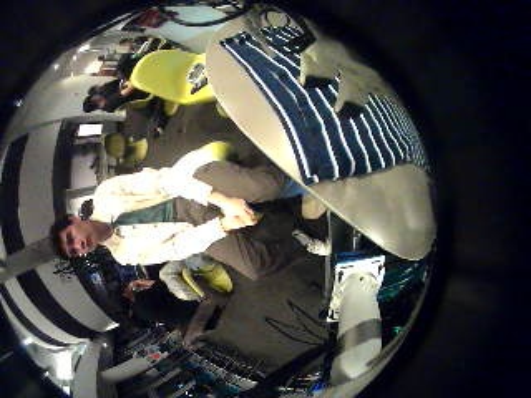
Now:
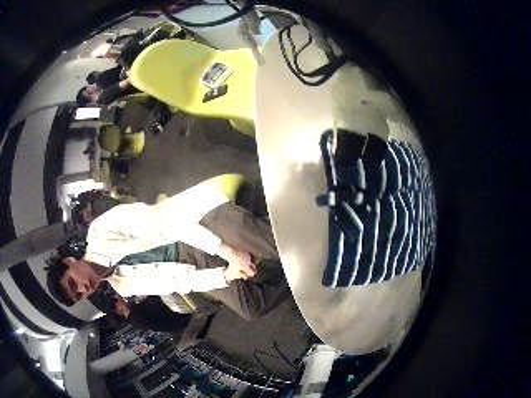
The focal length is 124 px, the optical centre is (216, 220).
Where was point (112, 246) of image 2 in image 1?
[113, 202]
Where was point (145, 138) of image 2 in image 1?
[147, 143]
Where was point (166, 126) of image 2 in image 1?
[166, 129]
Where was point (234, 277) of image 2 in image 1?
[232, 227]
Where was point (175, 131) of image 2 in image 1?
[173, 131]
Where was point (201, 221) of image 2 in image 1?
[194, 174]
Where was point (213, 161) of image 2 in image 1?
hidden
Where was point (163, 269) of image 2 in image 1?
[162, 229]
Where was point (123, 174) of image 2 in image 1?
hidden
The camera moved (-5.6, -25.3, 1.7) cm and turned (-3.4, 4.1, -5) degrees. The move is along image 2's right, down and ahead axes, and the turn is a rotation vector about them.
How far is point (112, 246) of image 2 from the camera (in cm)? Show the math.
In image 1: (113, 202)
Lens distortion: too large to triangulate
Depth by eye ≈ 37.9 cm
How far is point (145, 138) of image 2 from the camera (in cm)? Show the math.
In image 1: (147, 143)
Lens distortion: too large to triangulate
Depth by eye ≈ 175.1 cm
